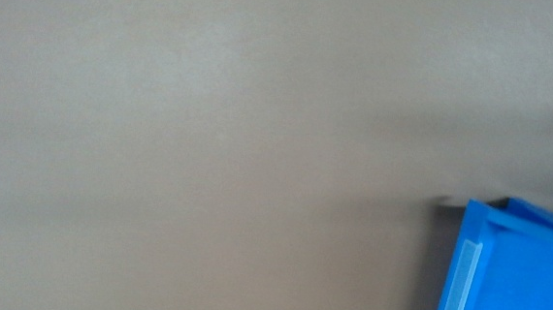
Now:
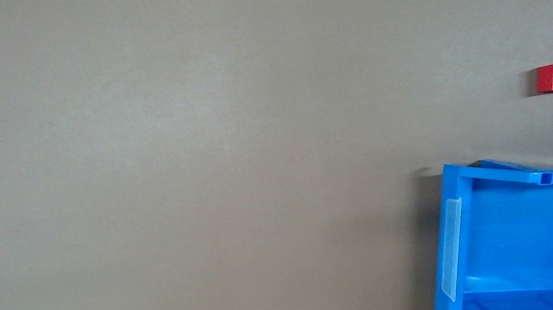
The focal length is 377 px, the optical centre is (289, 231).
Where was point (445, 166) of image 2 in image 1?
[470, 201]
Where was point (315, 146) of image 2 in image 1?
[325, 153]
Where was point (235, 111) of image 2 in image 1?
[237, 97]
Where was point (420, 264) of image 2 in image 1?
[419, 299]
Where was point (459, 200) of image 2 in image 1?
[479, 245]
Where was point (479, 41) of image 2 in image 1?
[540, 59]
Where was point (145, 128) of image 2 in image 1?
[127, 100]
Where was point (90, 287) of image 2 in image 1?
[50, 268]
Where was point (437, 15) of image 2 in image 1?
[497, 19]
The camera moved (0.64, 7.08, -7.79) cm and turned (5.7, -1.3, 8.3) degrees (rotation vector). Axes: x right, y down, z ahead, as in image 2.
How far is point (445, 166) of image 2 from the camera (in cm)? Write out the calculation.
In image 1: (470, 201)
Lens distortion: small
Without the rotation = (470, 201) rotated by (-5.7, 1.3, -8.3) degrees = (476, 212)
Parallax in y = 212 - 166 = 46 px
Pixels from centre = 212 - 231 = -19 px
Depth = (focal length * move down - pixels from centre * move ahead) / parallax = (377 * 7.08 - (-19) * (-7.79)) / 46 = (2669.16 - 148.01) / 46 = 2521.15 / 46 = 54.8 cm
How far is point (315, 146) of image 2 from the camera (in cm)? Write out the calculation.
In image 1: (325, 153)
Lens distortion: small
Without the rotation = (325, 153) rotated by (-5.7, 1.3, -8.3) degrees = (324, 186)
Parallax in y = 186 - 146 = 40 px
Pixels from centre = 186 - 231 = -45 px
Depth = (focal length * move down - pixels from centre * move ahead) / parallax = (377 * 7.08 - (-45) * (-7.79)) / 40 = (2669.16 - 350.55) / 40 = 2318.61 / 40 = 58.0 cm
